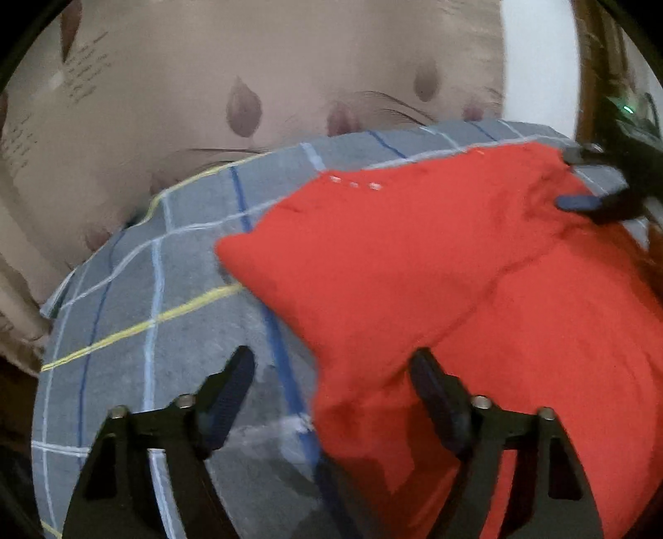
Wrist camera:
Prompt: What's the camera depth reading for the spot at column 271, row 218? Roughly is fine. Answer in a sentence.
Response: The spot at column 271, row 218 sits about 0.22m away.

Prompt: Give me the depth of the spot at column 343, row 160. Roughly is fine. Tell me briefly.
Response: Depth: 0.30m.

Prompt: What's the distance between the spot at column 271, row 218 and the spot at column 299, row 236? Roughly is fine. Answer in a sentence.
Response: I get 0.05m.

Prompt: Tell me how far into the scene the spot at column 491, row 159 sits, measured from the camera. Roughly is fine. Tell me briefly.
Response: 0.23m from the camera.

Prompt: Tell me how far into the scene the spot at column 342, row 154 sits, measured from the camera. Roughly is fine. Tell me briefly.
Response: Looks like 0.31m.

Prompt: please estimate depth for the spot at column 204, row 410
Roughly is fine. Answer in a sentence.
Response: I'd estimate 0.07m.

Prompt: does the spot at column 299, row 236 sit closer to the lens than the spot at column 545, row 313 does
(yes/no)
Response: No

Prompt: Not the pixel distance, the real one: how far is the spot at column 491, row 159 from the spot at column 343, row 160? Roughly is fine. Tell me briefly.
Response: Roughly 0.19m in a straight line.

